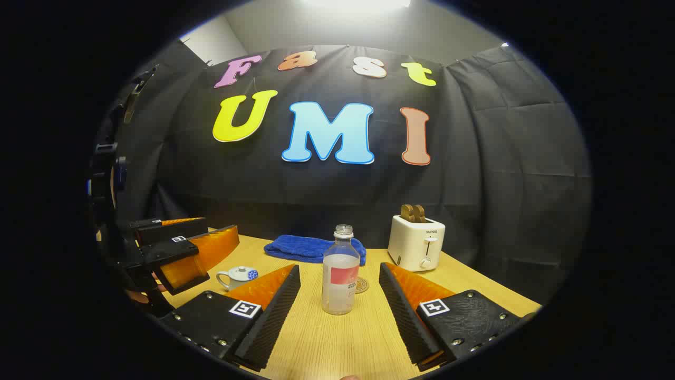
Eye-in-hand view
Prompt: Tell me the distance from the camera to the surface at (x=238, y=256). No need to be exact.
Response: 420 mm

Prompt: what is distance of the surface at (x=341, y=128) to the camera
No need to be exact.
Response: 621 mm

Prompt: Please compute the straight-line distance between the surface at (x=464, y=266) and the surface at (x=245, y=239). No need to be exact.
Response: 810 mm

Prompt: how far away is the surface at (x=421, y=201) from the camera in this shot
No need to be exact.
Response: 629 mm

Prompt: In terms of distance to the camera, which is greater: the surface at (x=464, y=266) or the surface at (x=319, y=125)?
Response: the surface at (x=319, y=125)

